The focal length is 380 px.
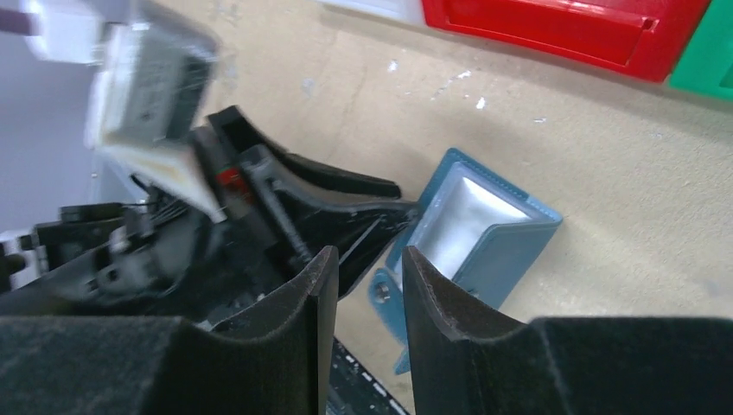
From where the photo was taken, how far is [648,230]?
0.622 feet

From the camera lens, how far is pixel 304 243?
0.18 metres

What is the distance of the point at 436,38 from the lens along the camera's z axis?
24.1cm

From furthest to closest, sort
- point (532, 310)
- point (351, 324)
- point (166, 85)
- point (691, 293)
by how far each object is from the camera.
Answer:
point (351, 324), point (532, 310), point (691, 293), point (166, 85)

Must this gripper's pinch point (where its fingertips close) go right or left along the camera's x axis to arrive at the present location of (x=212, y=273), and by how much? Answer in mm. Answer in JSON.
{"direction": "left", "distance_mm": 73}

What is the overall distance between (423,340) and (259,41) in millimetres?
336

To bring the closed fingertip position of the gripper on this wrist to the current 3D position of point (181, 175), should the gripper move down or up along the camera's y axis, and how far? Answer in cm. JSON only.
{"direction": "up", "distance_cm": 2.9}

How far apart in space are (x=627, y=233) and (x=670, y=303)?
4.0 cm

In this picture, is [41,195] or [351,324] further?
[41,195]

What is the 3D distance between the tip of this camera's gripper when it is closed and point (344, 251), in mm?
61

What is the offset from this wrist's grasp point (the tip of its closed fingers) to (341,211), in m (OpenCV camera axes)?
(-0.015, -0.016, 0.042)

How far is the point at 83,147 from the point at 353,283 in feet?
1.94

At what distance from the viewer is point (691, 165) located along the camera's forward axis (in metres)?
0.18

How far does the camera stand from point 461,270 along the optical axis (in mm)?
206

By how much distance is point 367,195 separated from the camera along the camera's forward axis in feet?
0.79

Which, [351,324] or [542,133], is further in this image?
[351,324]

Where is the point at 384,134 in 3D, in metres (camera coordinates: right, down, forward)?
(0.008, -0.058, 0.275)

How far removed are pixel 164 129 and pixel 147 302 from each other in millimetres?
84

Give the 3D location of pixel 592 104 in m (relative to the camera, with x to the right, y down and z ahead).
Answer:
(0.116, -0.058, 0.196)

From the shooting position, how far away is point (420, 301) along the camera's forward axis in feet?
0.30

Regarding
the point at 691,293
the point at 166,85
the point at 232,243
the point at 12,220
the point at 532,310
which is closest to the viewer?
the point at 166,85

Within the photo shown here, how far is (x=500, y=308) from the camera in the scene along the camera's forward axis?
242 mm

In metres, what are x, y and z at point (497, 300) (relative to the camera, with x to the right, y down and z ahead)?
(0.078, 0.054, 0.235)

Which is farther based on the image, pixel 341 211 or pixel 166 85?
pixel 341 211

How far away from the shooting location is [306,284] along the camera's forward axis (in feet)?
0.33

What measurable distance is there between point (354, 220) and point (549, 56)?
0.14 metres

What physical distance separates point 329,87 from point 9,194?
0.56 m
